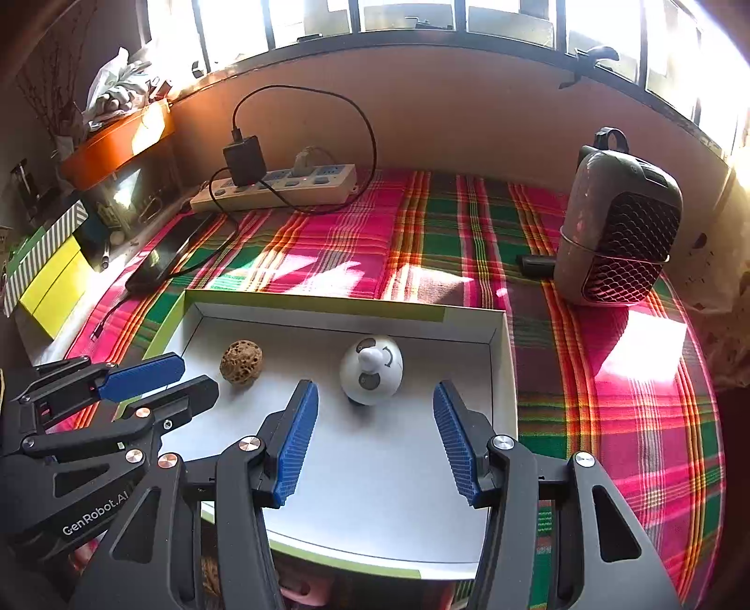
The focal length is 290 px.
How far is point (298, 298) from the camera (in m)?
0.186
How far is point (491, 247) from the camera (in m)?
0.262
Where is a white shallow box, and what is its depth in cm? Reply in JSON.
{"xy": [376, 503], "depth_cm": 13.2}
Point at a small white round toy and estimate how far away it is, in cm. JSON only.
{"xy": [371, 371], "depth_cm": 16.1}
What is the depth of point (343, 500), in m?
0.134
